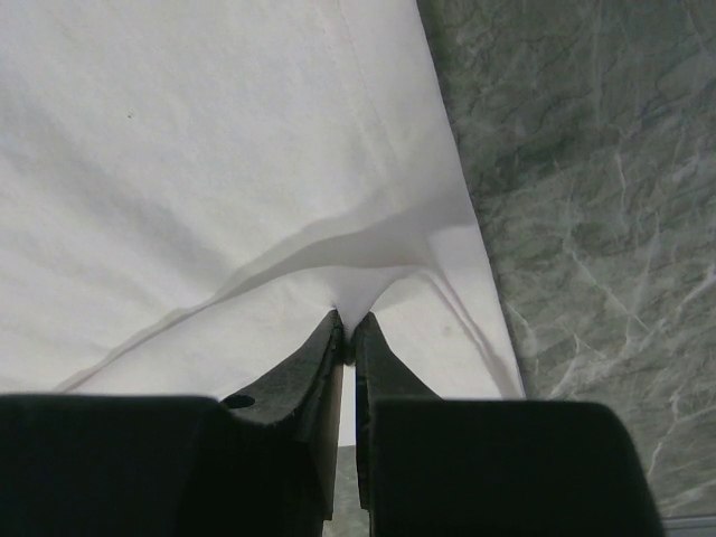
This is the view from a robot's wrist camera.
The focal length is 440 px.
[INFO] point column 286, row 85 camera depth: 12.7 cm
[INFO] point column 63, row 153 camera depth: 15.0 cm
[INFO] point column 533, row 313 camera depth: 18.1 cm
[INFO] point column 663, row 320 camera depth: 17.7 cm
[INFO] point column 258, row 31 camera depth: 11.9 cm
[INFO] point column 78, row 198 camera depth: 16.2 cm
